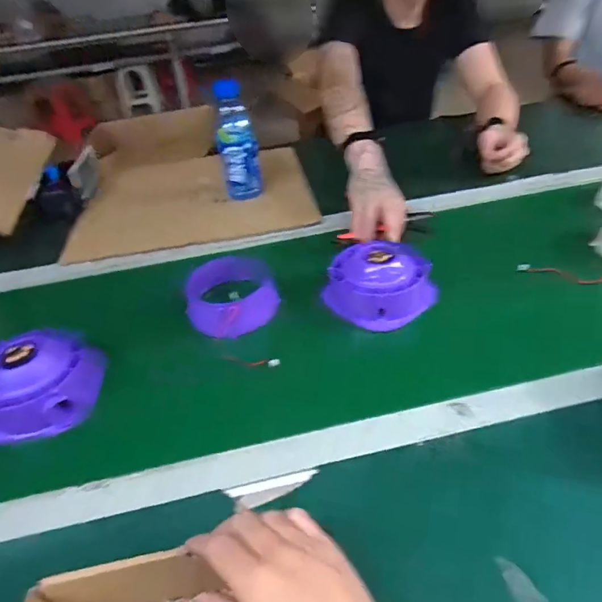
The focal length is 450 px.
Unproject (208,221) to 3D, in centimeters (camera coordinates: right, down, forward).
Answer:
(-19.1, -16.3, 92.8)

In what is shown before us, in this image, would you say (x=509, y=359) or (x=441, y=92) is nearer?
(x=509, y=359)

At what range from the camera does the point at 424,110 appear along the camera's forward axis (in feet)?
3.891

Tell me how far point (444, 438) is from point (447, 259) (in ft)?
1.262

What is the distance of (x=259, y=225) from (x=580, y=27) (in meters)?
1.240

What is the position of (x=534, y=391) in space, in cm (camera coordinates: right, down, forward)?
(25.2, 9.8, 48.6)

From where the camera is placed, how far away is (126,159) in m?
1.455

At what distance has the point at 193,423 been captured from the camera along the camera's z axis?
2.577ft

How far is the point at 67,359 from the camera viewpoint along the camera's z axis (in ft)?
1.692

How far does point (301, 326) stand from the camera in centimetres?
75.9

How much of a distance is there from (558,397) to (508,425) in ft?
0.218

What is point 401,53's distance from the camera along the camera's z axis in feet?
3.780

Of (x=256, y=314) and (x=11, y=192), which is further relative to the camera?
(x=11, y=192)

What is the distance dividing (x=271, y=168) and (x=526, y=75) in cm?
112.5

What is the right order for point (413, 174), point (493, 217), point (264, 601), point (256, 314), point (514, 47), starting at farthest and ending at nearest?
point (514, 47)
point (413, 174)
point (493, 217)
point (256, 314)
point (264, 601)

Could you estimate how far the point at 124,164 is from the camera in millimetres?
1461

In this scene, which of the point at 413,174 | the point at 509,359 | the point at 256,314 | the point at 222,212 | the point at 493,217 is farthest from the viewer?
the point at 413,174

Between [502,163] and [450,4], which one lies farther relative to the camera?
[450,4]

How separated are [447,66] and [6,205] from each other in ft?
3.605

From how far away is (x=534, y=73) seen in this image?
1516mm

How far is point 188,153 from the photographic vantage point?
4.920 feet

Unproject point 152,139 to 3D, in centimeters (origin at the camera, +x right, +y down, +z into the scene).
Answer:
(-48.1, -52.2, 146.1)

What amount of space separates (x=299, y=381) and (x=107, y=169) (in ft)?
3.513
